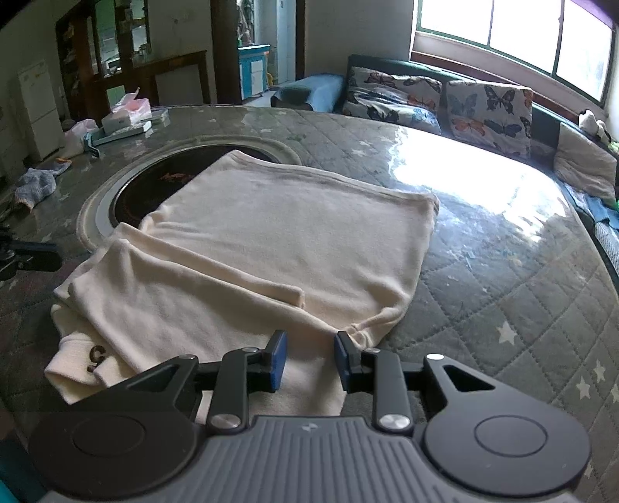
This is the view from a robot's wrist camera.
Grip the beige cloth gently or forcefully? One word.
Gently
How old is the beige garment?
I can't tell its age from the photo.
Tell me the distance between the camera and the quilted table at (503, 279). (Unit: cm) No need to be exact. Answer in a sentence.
Measured from the camera, the quilted table at (503, 279) is 23 centimetres away.
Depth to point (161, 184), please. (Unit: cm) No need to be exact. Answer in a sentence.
Point (161, 184) lies at roughly 35 centimetres from the camera.
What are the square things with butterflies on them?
They are cushions.
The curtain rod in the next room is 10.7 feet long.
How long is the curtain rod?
The curtain rod is 10.7 feet long.
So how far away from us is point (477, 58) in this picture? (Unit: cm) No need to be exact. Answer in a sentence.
Looking through the camera, point (477, 58) is about 164 centimetres away.
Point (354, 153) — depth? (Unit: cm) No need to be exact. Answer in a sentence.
The scene depth at point (354, 153) is 40 centimetres.
